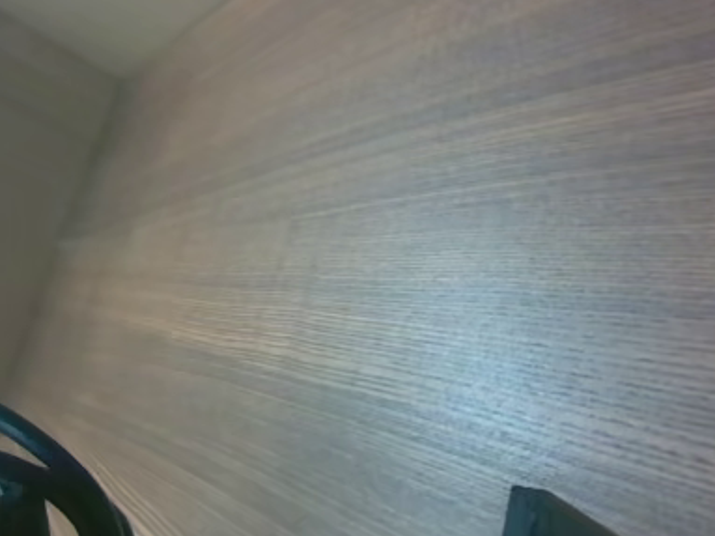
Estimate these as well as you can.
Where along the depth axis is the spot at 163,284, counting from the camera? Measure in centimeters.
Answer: approx. 53.5 centimeters
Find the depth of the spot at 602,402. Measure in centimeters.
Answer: approx. 22.2 centimeters
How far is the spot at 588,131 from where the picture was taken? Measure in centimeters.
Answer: approx. 27.0 centimeters
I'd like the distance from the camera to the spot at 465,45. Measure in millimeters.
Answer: approx. 349 millimeters
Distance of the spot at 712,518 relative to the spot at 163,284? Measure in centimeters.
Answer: approx. 45.1 centimeters
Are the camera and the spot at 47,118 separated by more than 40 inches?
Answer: no
